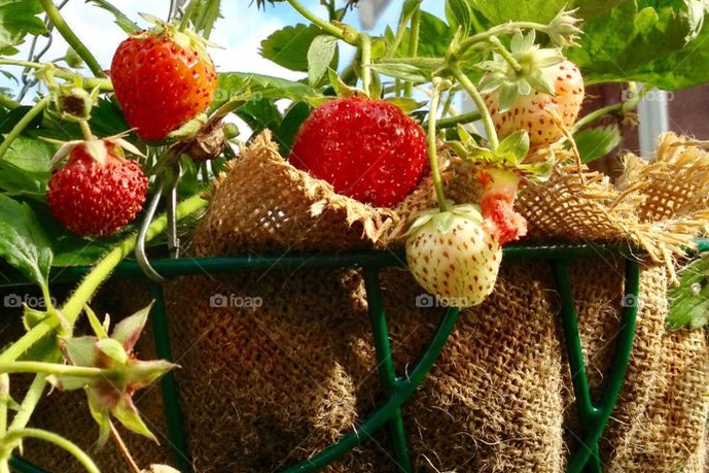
A straight line from the strawberry stem at column 435, row 145 to the strawberry calyx at column 112, row 371 would be 6.5 inches long.
In this image, the depth of the unripe white strawberry at column 454, row 255 is roughly 23.2 inches.
By my estimate, the green wire basket at column 303, row 468 is 24.7 inches from the camera.
The distance between the lens and the strawberry calyx at column 112, row 371 is 21.0 inches.
